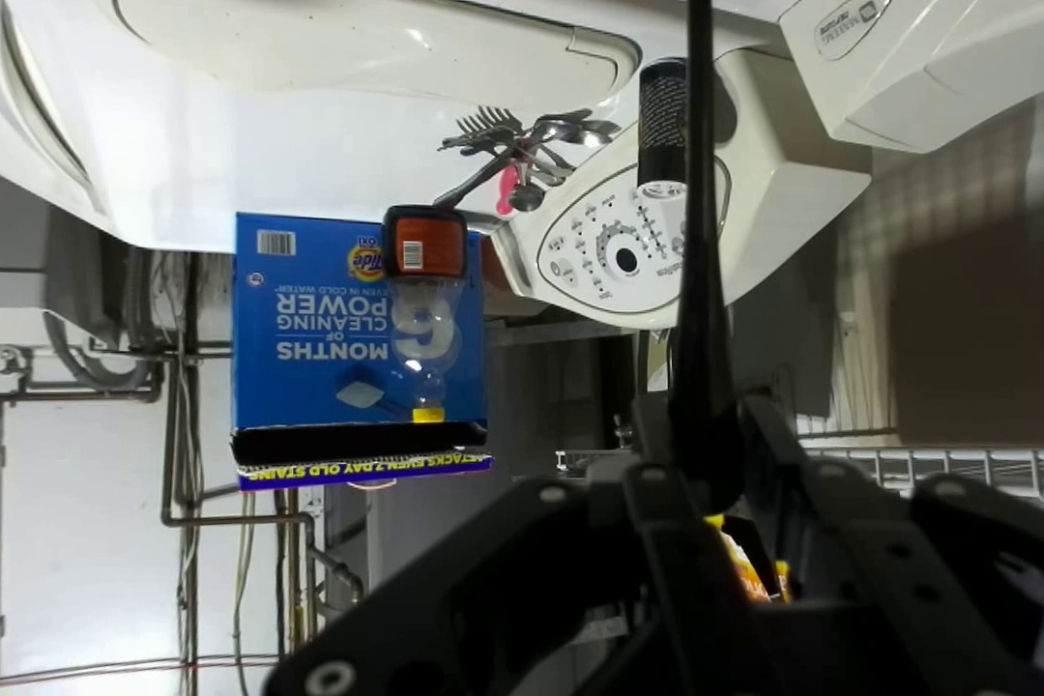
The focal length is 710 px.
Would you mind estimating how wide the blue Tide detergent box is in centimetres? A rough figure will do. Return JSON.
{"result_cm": 29}

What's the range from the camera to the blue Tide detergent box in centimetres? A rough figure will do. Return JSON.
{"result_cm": 86}

